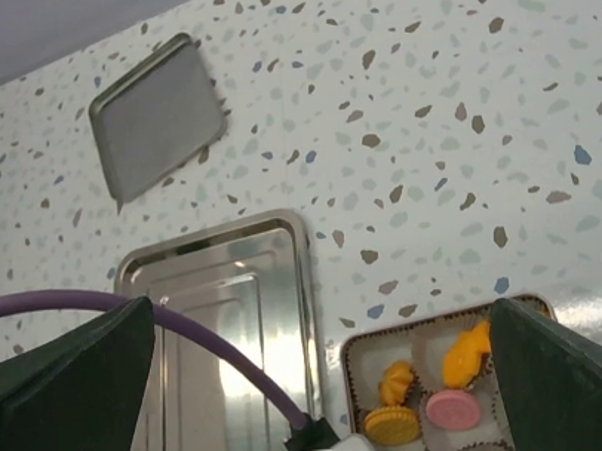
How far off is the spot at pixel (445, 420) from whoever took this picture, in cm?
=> 47.4
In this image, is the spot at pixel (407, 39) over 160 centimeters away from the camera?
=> no
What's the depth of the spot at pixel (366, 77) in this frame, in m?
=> 0.649
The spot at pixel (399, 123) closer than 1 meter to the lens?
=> yes
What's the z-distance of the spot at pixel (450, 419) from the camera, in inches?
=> 18.6
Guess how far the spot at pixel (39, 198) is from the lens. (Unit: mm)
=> 843
